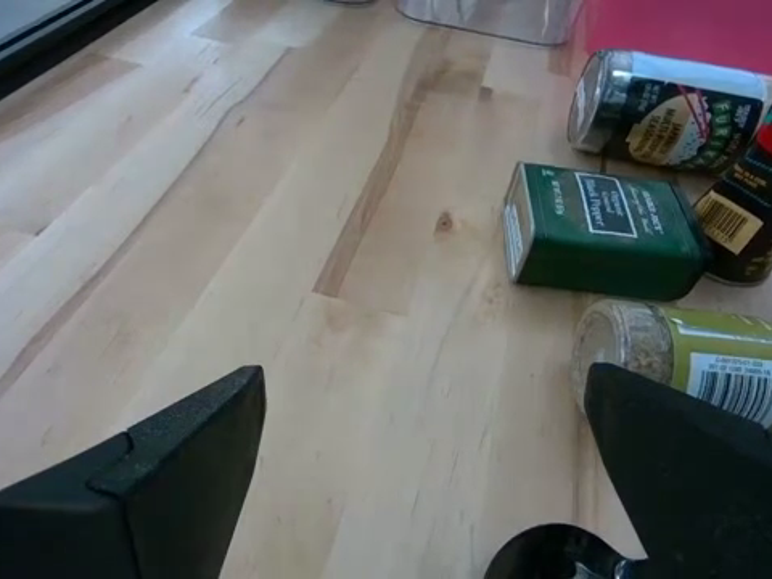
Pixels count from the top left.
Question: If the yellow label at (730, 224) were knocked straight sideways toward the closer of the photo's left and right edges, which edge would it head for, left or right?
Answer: right

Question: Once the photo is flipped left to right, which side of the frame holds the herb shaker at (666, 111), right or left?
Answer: left

